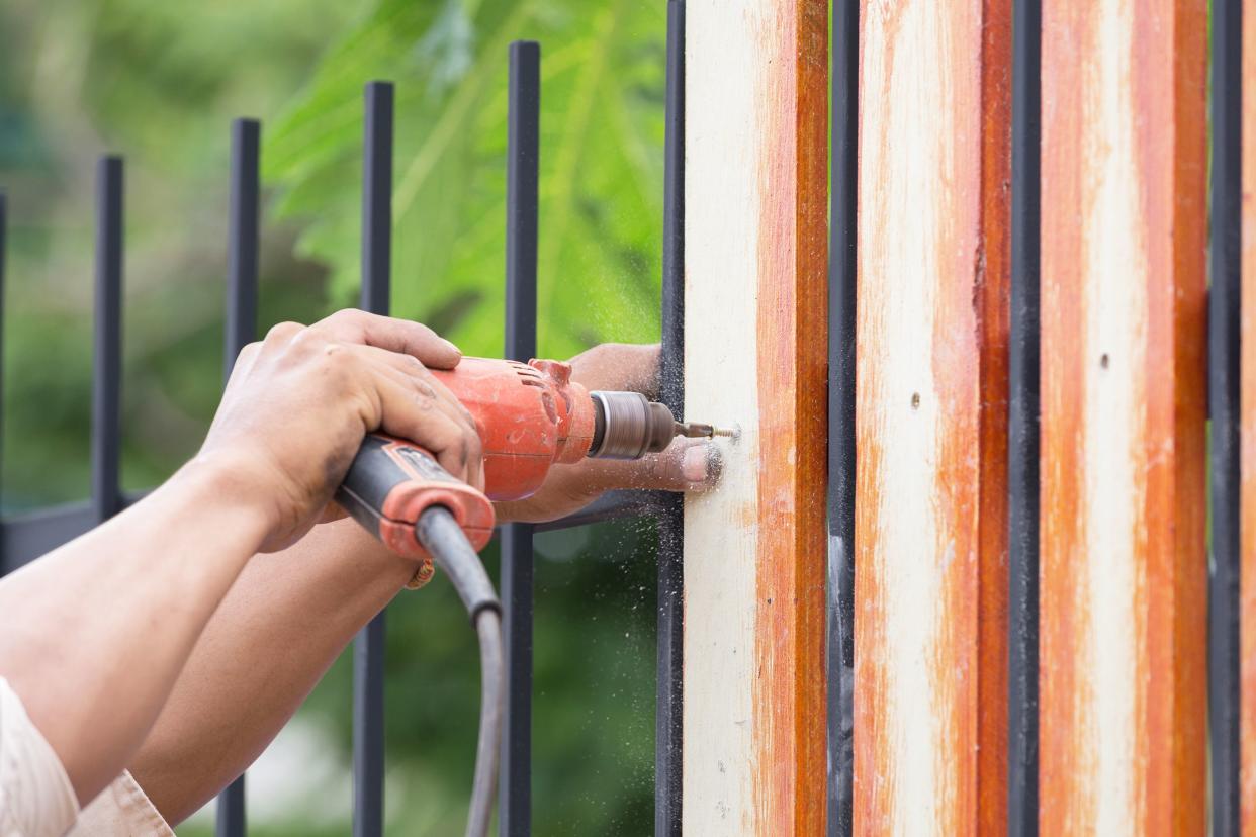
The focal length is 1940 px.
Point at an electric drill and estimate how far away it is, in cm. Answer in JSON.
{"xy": [510, 445], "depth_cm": 113.2}
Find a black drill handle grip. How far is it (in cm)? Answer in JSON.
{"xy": [409, 494], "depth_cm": 98.5}
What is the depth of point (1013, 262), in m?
1.023
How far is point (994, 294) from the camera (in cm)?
102.9
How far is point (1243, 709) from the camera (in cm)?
92.7
